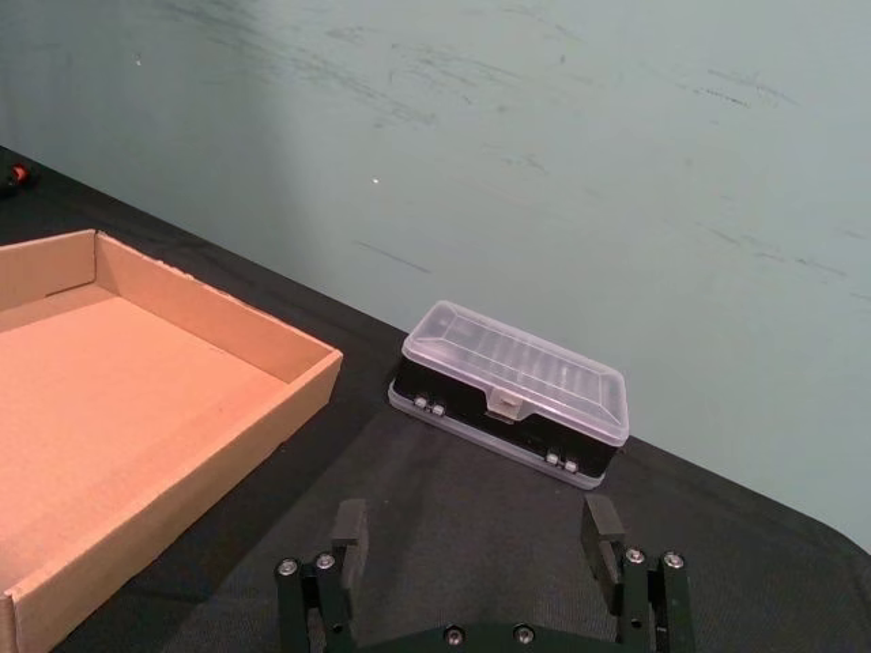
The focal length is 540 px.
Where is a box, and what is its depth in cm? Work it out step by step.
Position in the image: (546, 407)
Edge pixels: (403, 347), (625, 440)
Apparent size = √((625 - 403)² + (440 - 347)²) = 241 px
Actual size ≈ 15.3 cm
Distance from the camera = focal length · actual size / apparent size = 540 · 15.3 / 241 = 34.3 cm
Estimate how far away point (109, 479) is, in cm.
24.9
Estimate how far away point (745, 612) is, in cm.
31.3
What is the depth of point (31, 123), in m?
0.878
